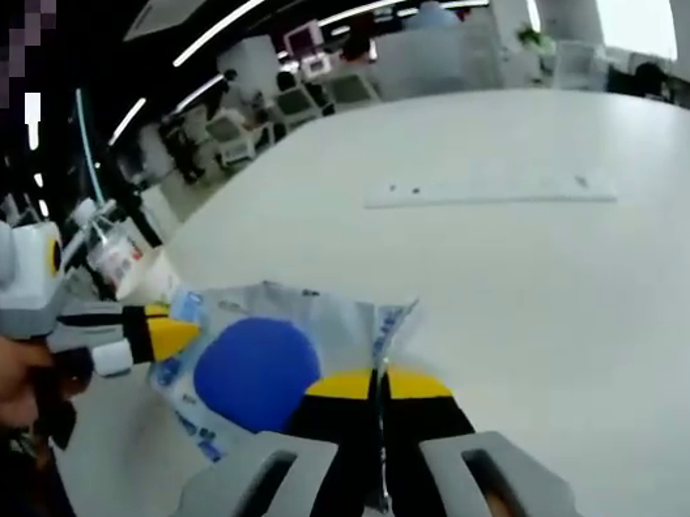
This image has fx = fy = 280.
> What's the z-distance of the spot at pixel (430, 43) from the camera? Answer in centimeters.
69.4 cm from the camera.
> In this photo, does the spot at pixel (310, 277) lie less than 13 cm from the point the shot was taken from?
No
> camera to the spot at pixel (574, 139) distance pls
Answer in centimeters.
The spot at pixel (574, 139) sits about 28.5 cm away.
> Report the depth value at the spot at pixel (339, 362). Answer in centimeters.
I'd estimate 13.3 cm.
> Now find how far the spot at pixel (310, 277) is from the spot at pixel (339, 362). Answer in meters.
Best guess: 0.134 m.
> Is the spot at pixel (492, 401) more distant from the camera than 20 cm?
No
